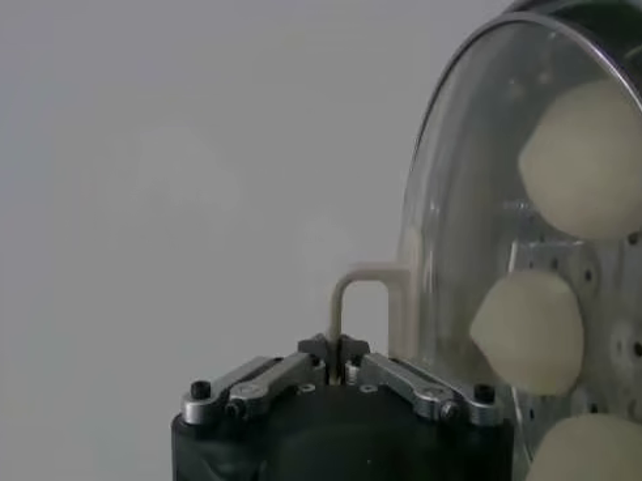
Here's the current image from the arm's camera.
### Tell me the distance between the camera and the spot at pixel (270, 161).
496 millimeters

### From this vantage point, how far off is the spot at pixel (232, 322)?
491 millimeters

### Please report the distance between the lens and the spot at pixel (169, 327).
496 millimeters

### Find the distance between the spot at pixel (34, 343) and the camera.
499 millimeters

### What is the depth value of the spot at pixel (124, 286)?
500 millimeters

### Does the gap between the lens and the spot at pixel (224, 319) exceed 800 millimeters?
nope

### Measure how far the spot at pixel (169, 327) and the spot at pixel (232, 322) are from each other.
75 millimeters

